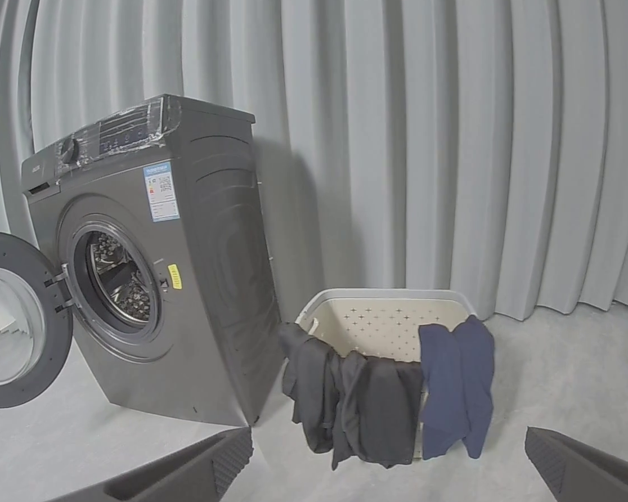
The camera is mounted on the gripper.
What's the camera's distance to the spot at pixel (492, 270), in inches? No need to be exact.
about 39 inches
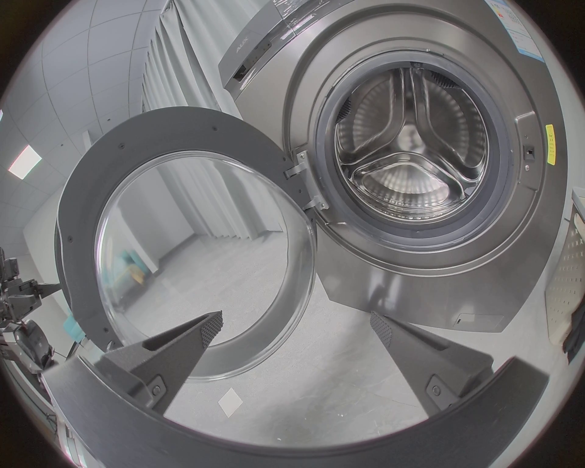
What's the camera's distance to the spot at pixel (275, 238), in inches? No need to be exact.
about 54 inches
